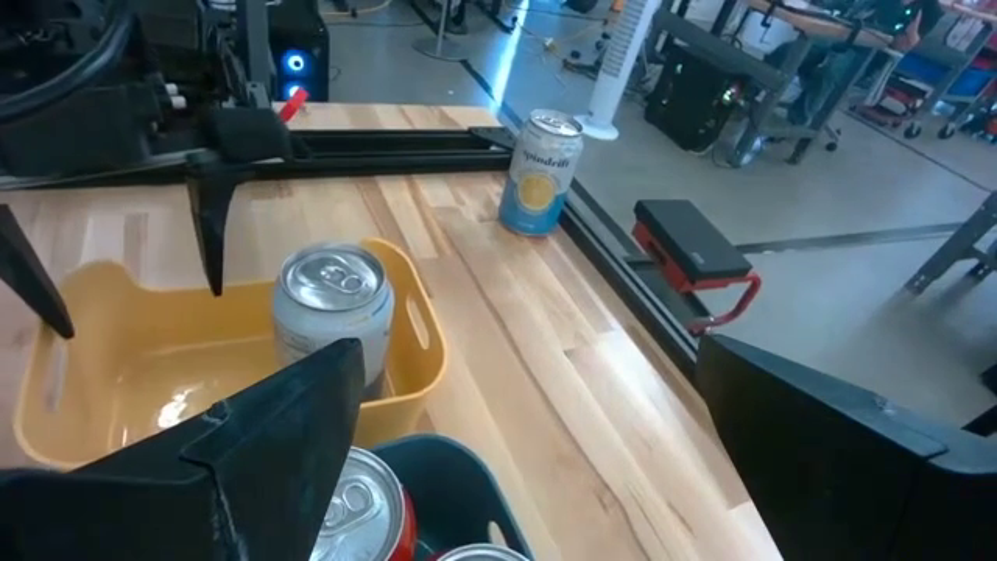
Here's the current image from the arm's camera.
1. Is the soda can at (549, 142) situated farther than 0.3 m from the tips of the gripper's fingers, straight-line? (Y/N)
Y
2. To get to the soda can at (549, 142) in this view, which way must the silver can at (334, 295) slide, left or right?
right
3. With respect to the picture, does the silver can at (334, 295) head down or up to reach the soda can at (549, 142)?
up
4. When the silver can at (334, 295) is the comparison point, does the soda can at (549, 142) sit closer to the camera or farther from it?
farther
